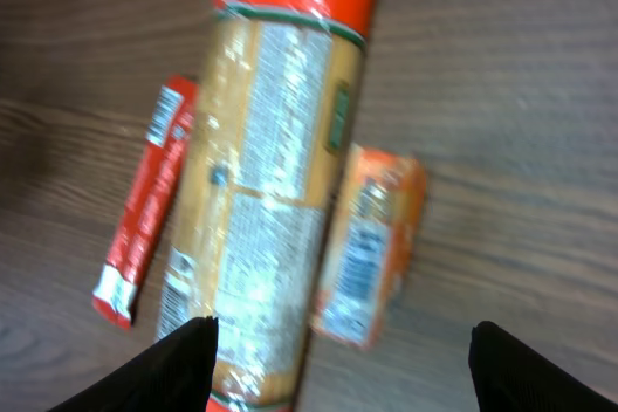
offset to the small barcode at (170, 97), gripper frame	10.3 centimetres left, 3.4 centimetres up, 15.3 centimetres forward
offset to the orange packet at (384, 185), gripper frame	1.4 centimetres right, 1.9 centimetres up, 5.4 centimetres forward
